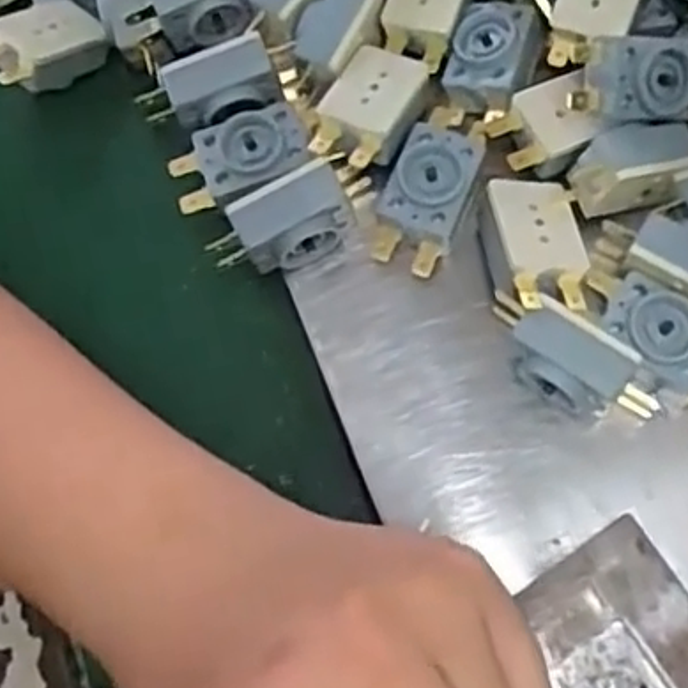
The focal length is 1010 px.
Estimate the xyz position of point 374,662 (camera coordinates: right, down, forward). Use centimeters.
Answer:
(0.7, 6.2, 21.3)

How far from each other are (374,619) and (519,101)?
18.6 centimetres

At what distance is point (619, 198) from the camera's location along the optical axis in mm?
324

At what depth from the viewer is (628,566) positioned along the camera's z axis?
0.286 metres

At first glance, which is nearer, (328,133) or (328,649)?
(328,649)

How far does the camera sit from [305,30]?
1.125ft

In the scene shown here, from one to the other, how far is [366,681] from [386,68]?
20.6cm

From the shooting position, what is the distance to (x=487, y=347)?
0.328 meters

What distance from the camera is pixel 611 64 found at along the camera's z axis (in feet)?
1.003

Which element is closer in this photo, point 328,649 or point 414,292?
point 328,649

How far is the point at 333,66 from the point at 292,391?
4.45 inches

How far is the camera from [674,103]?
313 mm

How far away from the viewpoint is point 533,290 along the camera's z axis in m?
0.310

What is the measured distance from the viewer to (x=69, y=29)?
389mm

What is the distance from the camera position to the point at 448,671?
22.1 centimetres

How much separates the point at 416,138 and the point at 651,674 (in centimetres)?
17.7

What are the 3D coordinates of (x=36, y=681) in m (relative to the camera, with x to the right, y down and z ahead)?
(-0.093, 0.101, 0.339)

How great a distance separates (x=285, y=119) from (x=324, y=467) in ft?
0.388

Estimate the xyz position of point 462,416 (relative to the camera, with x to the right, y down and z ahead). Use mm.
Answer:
(38, 22, 327)

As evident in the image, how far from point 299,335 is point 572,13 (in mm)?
145
